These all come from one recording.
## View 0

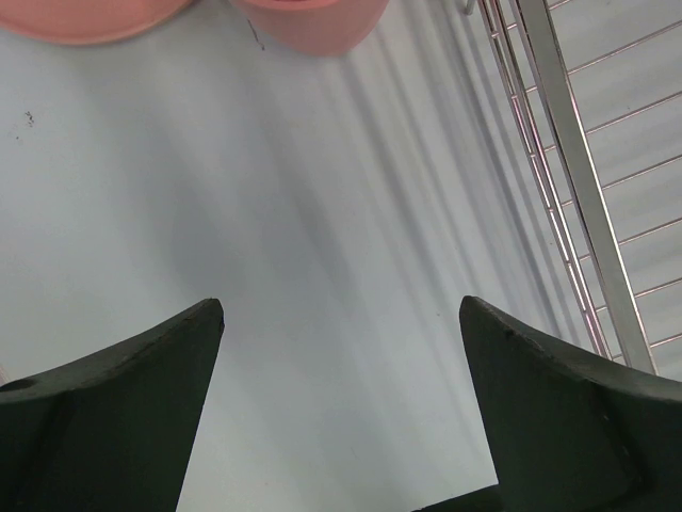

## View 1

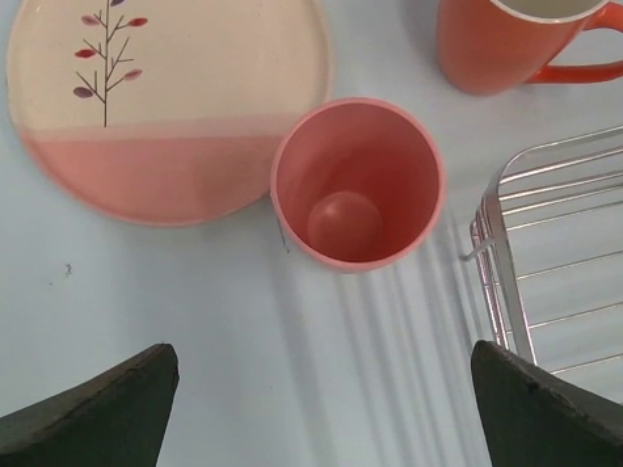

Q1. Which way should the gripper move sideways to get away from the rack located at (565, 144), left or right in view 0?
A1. left

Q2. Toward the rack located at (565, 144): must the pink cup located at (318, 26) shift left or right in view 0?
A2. right

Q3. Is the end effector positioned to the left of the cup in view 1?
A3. yes

